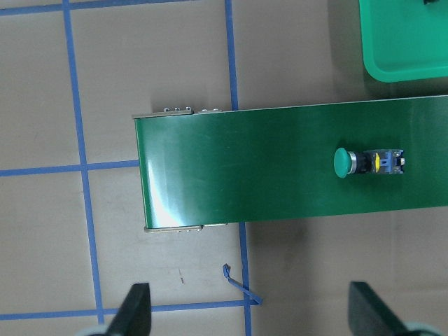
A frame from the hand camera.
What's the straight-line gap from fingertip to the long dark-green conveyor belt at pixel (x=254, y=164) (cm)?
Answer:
Estimated at 27.7 centimeters.
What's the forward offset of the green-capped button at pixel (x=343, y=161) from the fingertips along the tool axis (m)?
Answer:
Around 0.251 meters forward.
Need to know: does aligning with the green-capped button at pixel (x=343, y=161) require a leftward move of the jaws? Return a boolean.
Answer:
false
